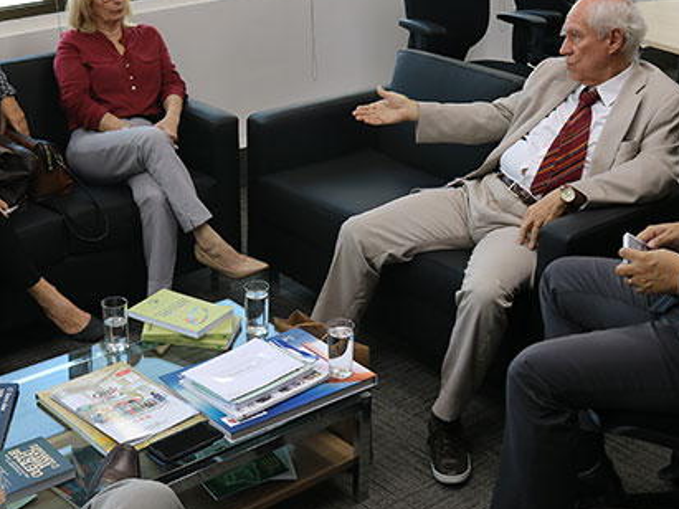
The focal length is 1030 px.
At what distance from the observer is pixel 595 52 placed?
10.2 ft

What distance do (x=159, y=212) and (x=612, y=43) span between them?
5.20 feet

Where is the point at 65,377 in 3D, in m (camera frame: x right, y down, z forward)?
(-0.71, 0.32, 2.63)

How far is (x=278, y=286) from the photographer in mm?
3932

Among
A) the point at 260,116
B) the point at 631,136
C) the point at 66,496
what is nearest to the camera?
the point at 66,496

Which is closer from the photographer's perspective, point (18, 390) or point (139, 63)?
point (18, 390)

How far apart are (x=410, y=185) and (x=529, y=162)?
0.56 metres

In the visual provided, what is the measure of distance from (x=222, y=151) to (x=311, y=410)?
1.55m

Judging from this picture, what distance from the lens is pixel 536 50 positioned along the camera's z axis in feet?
16.3

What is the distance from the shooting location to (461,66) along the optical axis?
3.75 m

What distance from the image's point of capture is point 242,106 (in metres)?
5.13

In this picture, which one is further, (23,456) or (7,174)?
(7,174)

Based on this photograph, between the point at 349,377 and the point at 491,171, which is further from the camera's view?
the point at 491,171

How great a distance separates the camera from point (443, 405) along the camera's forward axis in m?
2.92

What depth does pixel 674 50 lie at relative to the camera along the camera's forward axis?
4548 millimetres

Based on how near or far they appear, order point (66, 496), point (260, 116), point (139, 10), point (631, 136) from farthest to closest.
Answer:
1. point (139, 10)
2. point (260, 116)
3. point (631, 136)
4. point (66, 496)

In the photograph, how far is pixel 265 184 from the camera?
3758mm

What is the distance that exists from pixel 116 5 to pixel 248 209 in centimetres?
91

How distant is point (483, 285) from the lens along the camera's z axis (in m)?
2.90

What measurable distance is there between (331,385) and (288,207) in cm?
124

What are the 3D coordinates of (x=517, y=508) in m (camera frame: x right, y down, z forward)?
(0.41, 0.58, 2.40)

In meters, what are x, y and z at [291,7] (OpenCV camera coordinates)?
(-0.24, -1.24, 5.17)

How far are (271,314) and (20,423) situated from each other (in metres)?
1.43
